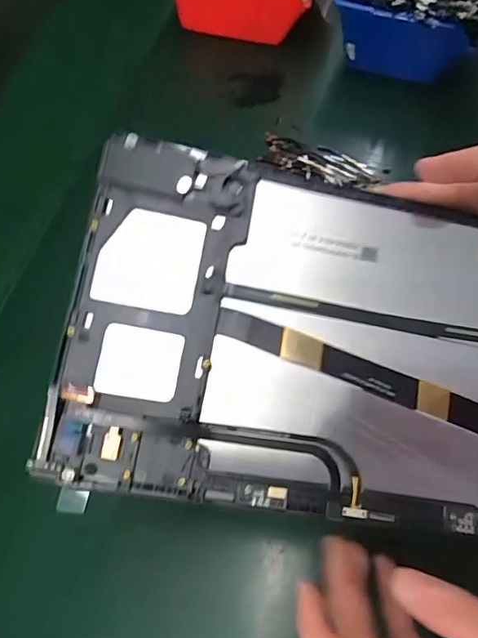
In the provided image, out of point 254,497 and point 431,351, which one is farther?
point 431,351

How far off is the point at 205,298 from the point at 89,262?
0.164ft

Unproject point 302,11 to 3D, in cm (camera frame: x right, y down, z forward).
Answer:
(6.0, -26.1, 44.9)

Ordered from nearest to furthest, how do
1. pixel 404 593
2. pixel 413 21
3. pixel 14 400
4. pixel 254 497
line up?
pixel 404 593 → pixel 254 497 → pixel 413 21 → pixel 14 400

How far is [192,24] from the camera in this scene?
0.494 meters

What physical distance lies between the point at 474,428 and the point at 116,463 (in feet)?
0.511

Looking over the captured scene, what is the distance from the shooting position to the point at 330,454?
0.201 m

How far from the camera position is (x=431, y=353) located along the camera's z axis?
21.5 cm

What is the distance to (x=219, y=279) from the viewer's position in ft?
0.726

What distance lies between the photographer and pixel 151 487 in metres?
0.196

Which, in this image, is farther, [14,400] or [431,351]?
[14,400]

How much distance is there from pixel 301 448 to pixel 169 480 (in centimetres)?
5.6

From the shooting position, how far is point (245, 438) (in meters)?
0.204

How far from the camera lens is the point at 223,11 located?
0.471 meters

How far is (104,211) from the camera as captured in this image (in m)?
0.231

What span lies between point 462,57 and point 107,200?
1.071 feet

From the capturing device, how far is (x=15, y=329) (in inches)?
19.30

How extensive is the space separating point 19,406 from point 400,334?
398 millimetres

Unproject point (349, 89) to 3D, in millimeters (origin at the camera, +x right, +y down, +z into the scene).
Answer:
(101, -198, 442)

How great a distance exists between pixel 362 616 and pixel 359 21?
1.412ft

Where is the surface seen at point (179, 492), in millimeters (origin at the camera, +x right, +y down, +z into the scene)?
(-23, 72, 195)

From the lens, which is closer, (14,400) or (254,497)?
(254,497)

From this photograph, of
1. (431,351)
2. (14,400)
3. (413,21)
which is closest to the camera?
(431,351)
